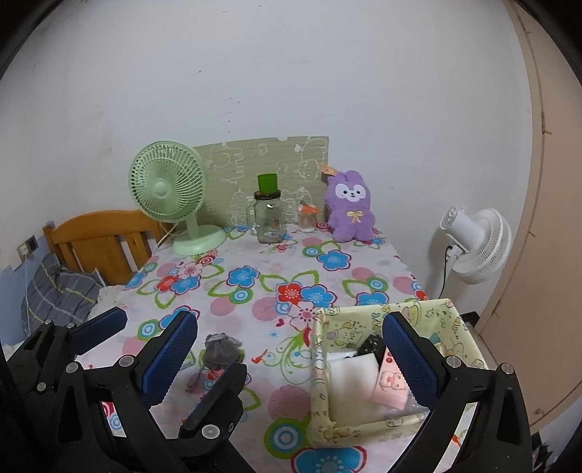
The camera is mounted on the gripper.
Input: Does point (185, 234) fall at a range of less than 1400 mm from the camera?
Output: Yes
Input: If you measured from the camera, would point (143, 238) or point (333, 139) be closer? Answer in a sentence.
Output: Of point (143, 238) and point (333, 139), nearest the camera position is point (333, 139).
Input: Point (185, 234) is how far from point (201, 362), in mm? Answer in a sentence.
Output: The straight-line distance between point (201, 362) and point (185, 234) is 468 mm.
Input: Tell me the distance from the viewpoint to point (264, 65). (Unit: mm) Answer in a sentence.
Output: The range from the camera to point (264, 65) is 497 mm.
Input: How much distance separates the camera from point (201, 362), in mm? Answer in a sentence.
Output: The z-distance from the camera to point (201, 362) is 301 mm.
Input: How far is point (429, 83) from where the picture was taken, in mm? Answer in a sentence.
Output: From the viewpoint of this photo, point (429, 83) is 488 mm away.
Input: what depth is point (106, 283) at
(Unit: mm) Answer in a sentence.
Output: From the lens, point (106, 283) is about 811 mm away.
